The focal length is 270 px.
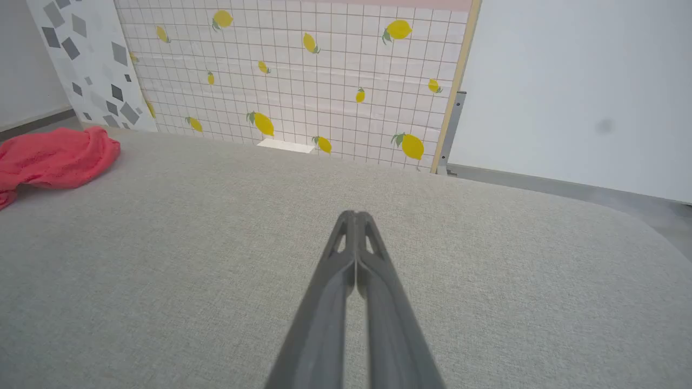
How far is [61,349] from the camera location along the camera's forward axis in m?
0.207

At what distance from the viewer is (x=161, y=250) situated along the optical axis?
0.285 meters

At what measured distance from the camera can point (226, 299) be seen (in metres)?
0.245

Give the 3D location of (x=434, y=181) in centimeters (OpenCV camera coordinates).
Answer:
(14.9, -2.0, 43.9)

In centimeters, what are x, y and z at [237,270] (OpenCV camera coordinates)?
(-10.8, 7.8, 27.0)

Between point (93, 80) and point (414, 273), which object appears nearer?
point (414, 273)

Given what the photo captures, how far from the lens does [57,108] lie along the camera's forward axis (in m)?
1.591

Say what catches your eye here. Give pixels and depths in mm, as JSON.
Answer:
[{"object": "garment", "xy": [54, 156], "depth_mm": 367}]

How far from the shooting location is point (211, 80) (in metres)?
1.044

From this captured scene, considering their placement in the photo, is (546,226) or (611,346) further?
(546,226)

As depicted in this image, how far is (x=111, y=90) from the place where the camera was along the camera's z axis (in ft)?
3.959

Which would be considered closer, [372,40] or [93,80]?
[372,40]

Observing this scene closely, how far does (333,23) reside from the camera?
822mm

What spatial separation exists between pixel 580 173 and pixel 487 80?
516 mm

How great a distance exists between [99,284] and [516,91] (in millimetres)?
1141

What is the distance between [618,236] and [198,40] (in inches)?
49.96

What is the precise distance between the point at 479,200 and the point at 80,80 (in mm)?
1769

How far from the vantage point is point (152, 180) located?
1.315 ft
